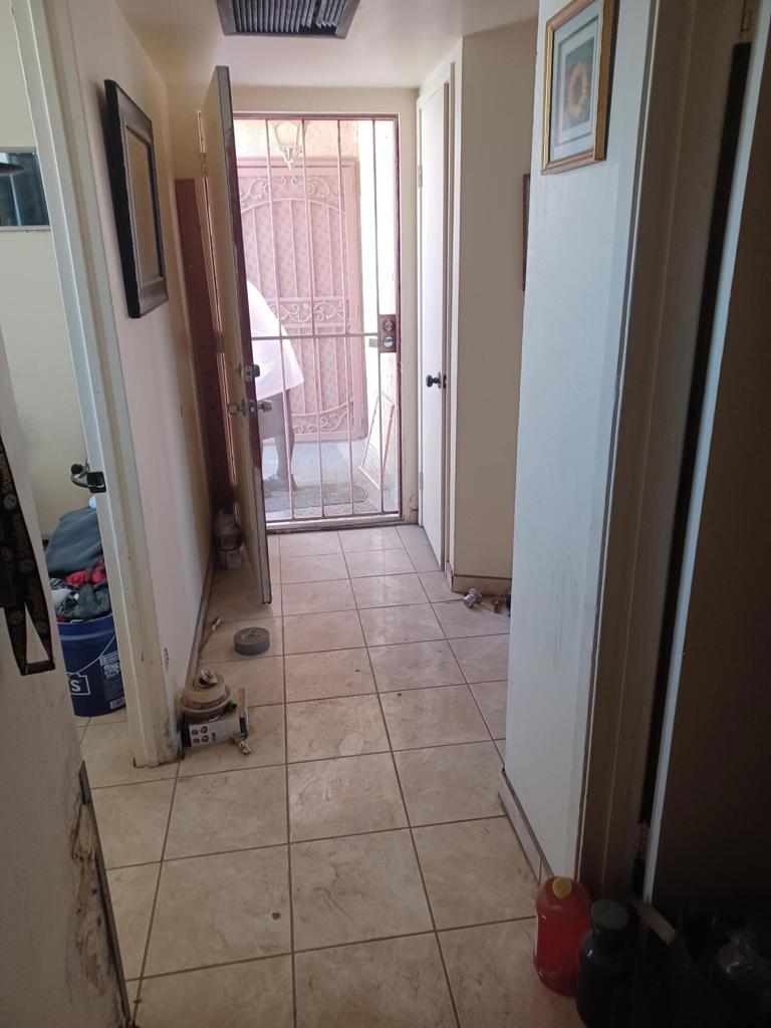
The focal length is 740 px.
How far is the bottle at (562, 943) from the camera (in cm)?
155.2
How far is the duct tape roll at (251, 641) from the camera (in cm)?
291.4
